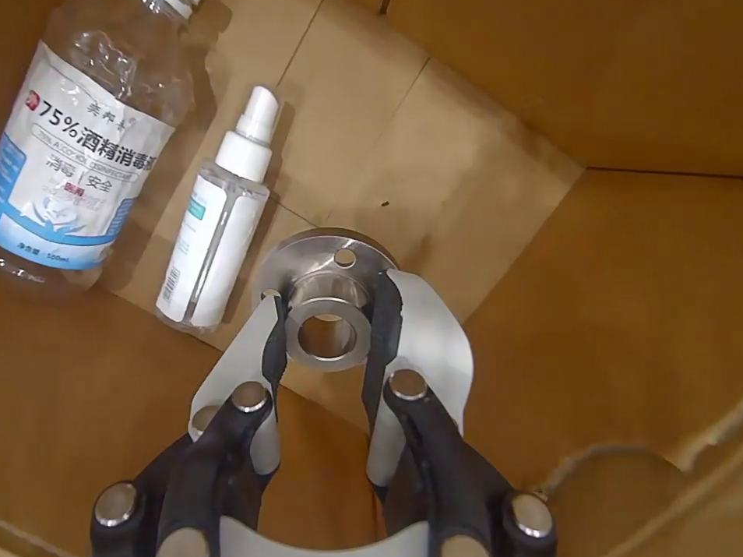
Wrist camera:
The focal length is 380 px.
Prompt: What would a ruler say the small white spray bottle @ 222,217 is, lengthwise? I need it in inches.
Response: 5.4 in

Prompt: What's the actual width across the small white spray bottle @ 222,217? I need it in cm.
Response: 3.7 cm

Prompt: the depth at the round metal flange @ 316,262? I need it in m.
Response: 0.130 m

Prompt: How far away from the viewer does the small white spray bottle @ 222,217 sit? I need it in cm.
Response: 19.7 cm

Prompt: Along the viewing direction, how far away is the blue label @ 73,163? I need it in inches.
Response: 6.4 in

